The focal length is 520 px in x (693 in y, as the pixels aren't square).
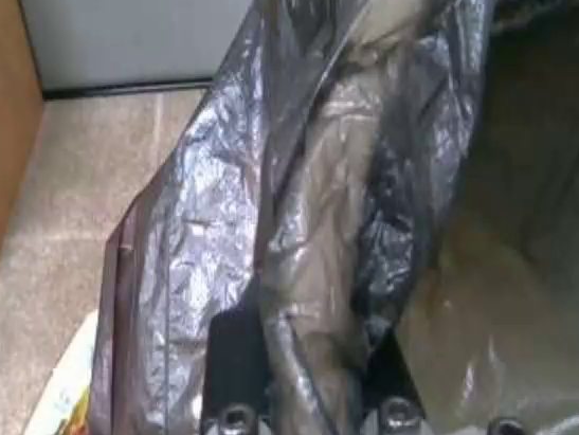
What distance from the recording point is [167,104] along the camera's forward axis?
877 millimetres

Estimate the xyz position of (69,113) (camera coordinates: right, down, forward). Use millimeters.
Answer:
(-369, -129, 850)

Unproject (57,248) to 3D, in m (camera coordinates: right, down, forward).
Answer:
(-0.312, 0.031, 0.672)

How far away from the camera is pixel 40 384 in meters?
0.55

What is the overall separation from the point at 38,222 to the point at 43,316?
0.14 m

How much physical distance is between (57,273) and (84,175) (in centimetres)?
15.2

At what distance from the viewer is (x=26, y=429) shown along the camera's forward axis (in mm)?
477

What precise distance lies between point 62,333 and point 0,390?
0.271 feet

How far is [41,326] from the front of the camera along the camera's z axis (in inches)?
23.62

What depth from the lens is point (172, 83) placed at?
90.1 centimetres

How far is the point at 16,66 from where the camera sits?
2.467 ft

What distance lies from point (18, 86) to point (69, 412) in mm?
430

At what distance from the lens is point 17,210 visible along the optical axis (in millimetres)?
713

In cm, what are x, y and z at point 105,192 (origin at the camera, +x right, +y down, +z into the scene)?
(-26.9, -2.7, 73.9)

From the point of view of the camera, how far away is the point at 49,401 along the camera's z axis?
1.633 feet

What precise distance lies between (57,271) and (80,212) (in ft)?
0.28

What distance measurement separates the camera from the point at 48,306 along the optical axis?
0.62 meters
